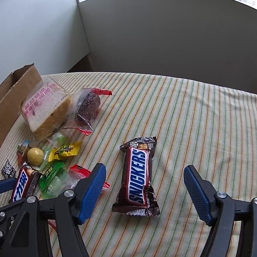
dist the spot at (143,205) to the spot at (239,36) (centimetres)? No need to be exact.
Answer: ~66 cm
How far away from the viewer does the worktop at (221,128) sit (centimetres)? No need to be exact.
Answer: ~15 cm
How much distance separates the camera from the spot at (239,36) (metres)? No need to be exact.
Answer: ~0.33 m
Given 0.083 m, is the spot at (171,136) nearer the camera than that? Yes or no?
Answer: No
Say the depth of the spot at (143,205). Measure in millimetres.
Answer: ~108 mm
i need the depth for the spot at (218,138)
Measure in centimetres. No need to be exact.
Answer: ~14 cm
